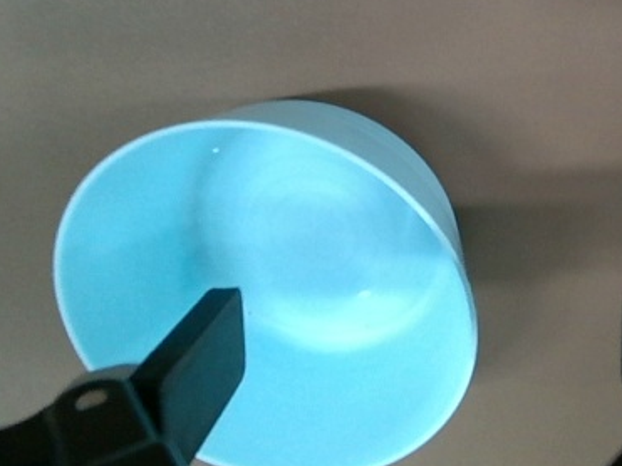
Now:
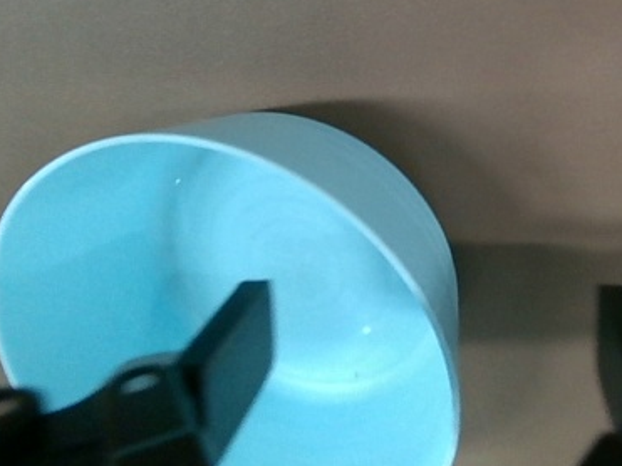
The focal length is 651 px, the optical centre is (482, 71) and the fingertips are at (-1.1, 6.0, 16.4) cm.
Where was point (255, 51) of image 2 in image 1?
[276, 37]
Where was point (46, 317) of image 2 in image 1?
[97, 292]
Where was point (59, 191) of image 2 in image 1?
[111, 181]
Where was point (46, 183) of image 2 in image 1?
[101, 177]
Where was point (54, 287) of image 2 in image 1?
[103, 266]
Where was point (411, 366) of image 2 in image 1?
[419, 312]
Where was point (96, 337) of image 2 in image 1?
[136, 307]
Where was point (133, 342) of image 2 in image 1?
[166, 309]
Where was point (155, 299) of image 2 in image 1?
[183, 270]
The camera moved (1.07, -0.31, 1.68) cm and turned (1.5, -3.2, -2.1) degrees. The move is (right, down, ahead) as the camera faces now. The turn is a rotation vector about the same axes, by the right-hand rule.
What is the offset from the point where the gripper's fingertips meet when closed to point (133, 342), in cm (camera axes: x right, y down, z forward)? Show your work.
Match in image 1: (166, 309)
Lens distortion: small
With the camera's turn undone = (166, 309) rotated by (-1.5, 3.2, 2.1) degrees = (198, 311)
Disparity in x = 198 - 133 = 65 px
Pixels from centre = 198 - 482 = -284 px
Depth = (focal length * move right - pixels from centre * move ahead) / disparity = (651 * 1.07 - (-284) * 1.68) / 65 = (696.57 - (-477.12)) / 65 = 1173.69 / 65 = 18.1 cm
Right of the camera ~ -9.9 cm
Down from the camera ~ 7.6 cm
Offset = (right, down, depth) - fingertips = (-9.9, 7.6, 18.1) - (-1.1, 6.0, 16.4) = (-8.8, 1.6, 1.7) cm
Would closing now pinch that exact spot? no
